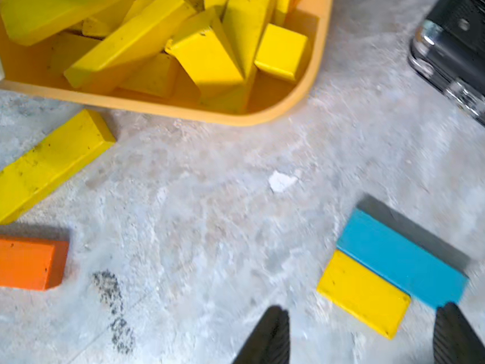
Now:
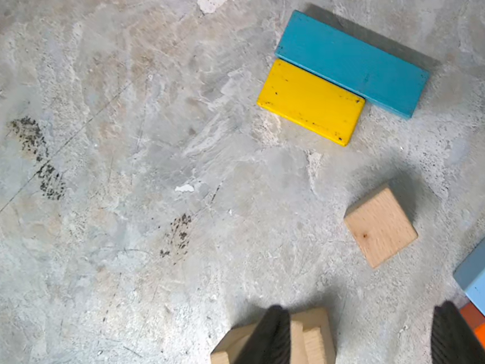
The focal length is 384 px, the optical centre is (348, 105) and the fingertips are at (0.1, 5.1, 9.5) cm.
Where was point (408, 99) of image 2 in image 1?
[448, 297]
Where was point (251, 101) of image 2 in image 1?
[308, 280]
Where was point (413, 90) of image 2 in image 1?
[453, 291]
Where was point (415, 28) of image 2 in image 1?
[457, 227]
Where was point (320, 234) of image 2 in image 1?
out of view
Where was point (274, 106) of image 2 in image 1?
[331, 295]
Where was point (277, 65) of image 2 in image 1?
[336, 256]
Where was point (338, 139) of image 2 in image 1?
[384, 333]
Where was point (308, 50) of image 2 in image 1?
[365, 246]
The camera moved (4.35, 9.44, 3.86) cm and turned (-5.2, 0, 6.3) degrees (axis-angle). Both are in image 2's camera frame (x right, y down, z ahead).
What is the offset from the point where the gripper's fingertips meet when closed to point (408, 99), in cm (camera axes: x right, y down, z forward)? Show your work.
In image 1: (448, 297)
Lens distortion: small, but non-square pixels can throw off triangulation
Estimated depth ≈ 22.9 cm
Right of the camera = (x − centre x) × depth ÷ focal length = (408 − 348) × 22.9 ÷ 384 = 3.6 cm
Down from the camera = (y − centre y) × depth ÷ focal length = (99 − 105) × 22.9 ÷ 384 = -0.4 cm
Offset = (right, down, depth) − fingertips = (3.6, -0.4, 22.9) − (0.1, 5.1, 9.5) = (3.5, -5.5, 13.4) cm
Would the fingertips close on that exact spot? no
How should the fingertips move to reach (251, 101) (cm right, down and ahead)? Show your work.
In image 1: (308, 280)
Lens distortion: small, but non-square pixels can throw off triangulation
Estimated depth ≈ 24.2 cm
Right of the camera = (x − centre x) × depth ÷ focal length = (251 − 348) × 24.2 ÷ 384 = -6.1 cm
Down from the camera = (y − centre y) × depth ÷ focal length = (101 − 105) × 24.2 ÷ 384 = -0.3 cm
Offset = (right, down, depth) − fingertips = (-6.1, -0.3, 24.2) − (0.1, 5.1, 9.5) = (-6.2, -5.4, 14.7) cm
Would the fingertips close on that exact spot? no
